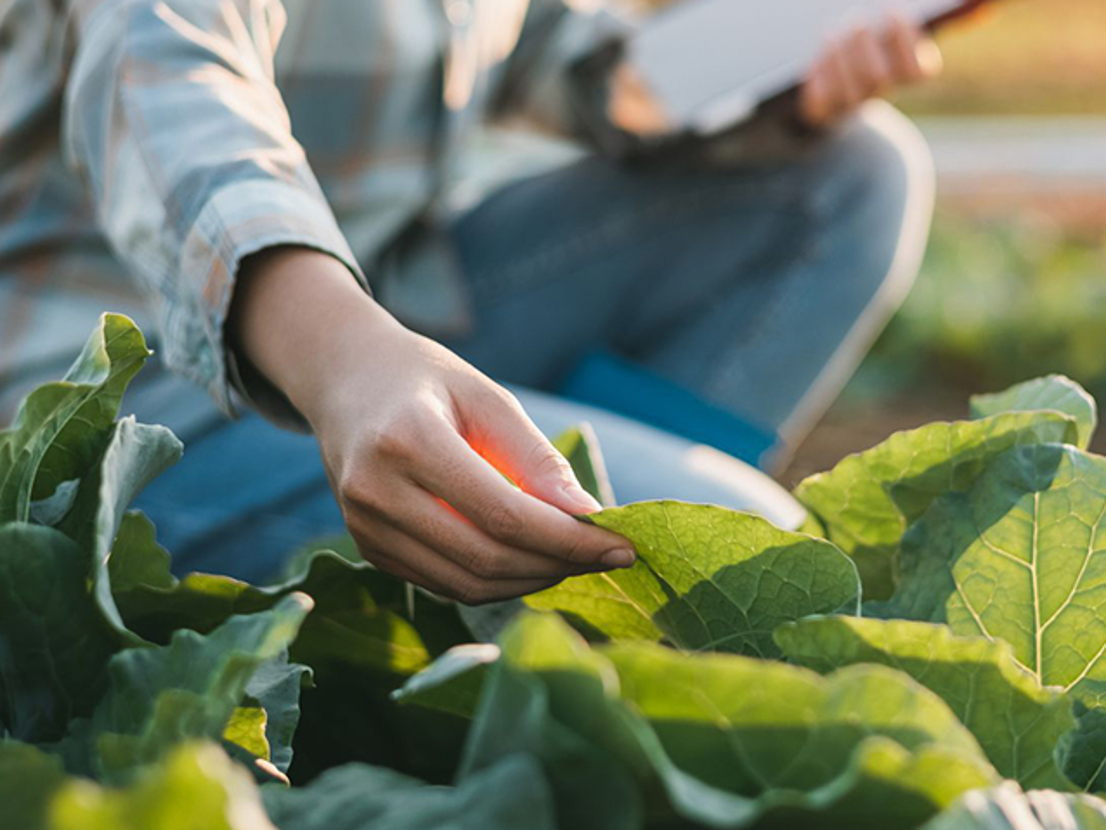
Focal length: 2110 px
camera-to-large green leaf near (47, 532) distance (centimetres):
91.9
